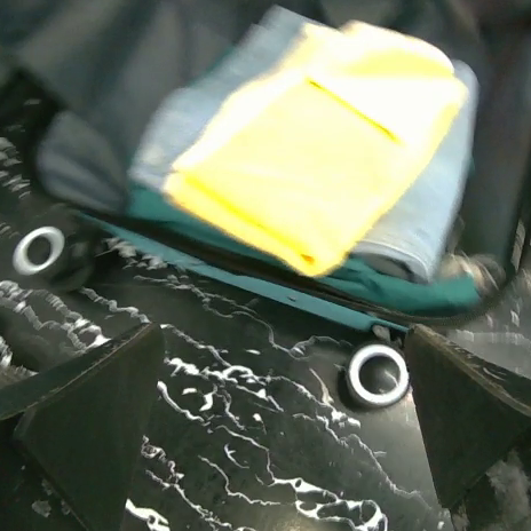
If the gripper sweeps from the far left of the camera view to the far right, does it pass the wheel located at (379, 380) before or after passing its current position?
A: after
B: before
A
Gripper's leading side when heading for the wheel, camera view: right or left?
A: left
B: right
B
